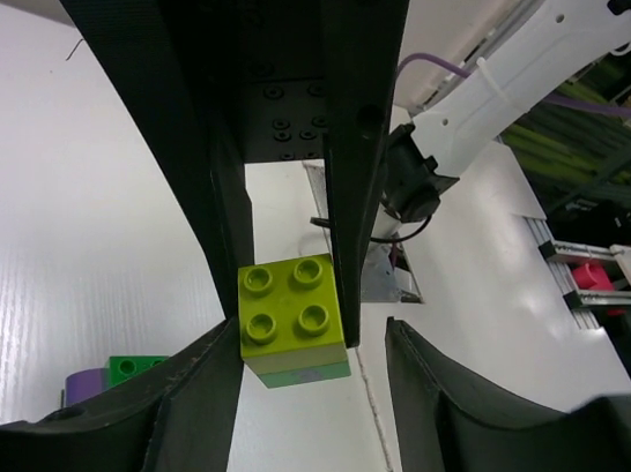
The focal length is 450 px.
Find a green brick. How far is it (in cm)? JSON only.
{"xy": [288, 299], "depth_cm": 14.4}
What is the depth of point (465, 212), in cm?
78.0
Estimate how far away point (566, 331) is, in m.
0.77
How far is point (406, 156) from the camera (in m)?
0.46
